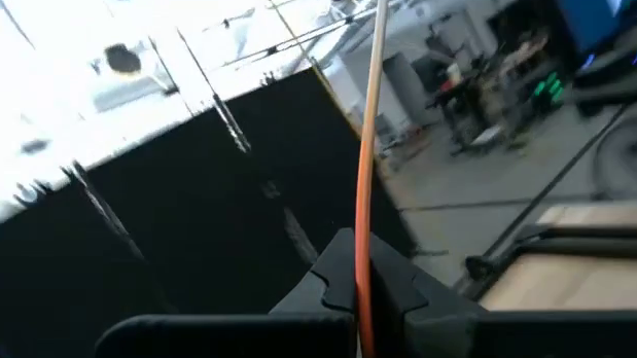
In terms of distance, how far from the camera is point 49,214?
165.6 centimetres

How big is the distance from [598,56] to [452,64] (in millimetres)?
4059

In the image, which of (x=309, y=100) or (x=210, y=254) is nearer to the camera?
(x=210, y=254)

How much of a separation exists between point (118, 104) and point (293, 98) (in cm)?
187.6

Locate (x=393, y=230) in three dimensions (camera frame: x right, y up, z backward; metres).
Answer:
(0.584, -0.404, -2.591)

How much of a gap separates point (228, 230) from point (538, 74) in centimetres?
443.8

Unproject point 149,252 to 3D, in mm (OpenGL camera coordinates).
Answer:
(-937, -409, -1840)

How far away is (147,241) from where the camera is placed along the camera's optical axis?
1.84 meters

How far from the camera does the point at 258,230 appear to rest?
211.6cm

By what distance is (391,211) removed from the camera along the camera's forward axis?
2606 millimetres

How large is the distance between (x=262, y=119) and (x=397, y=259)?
2226mm

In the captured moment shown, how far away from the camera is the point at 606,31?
885 millimetres

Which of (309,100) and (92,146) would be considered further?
(92,146)

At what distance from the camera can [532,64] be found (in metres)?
4.33

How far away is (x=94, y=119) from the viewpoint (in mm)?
3033

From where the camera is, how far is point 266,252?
2.12m

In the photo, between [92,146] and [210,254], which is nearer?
[210,254]

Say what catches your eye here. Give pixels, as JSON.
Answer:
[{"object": "thin orange-handled utensil", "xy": [370, 117]}]
